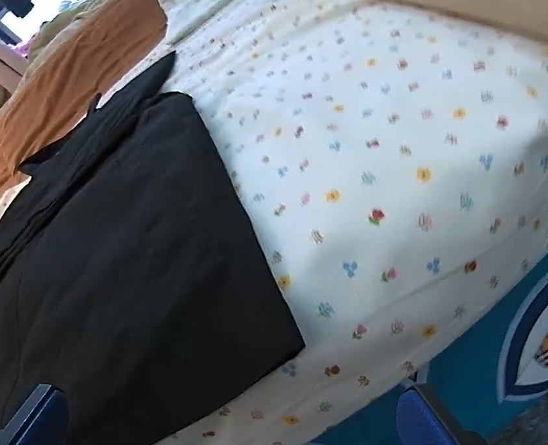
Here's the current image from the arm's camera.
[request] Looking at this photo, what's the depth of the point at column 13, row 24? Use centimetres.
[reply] About 193.2cm.
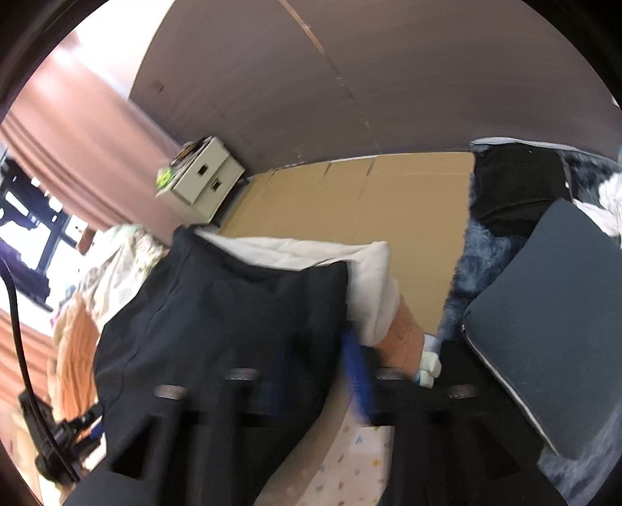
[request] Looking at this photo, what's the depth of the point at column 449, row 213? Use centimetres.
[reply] About 62.4cm.
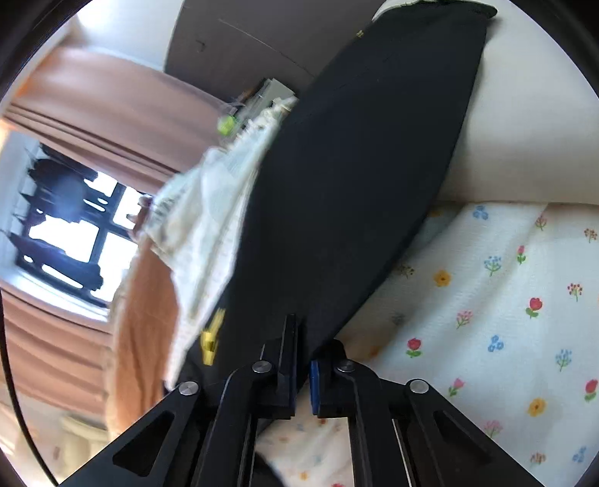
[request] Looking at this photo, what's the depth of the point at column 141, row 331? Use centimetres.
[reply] About 55.7cm.
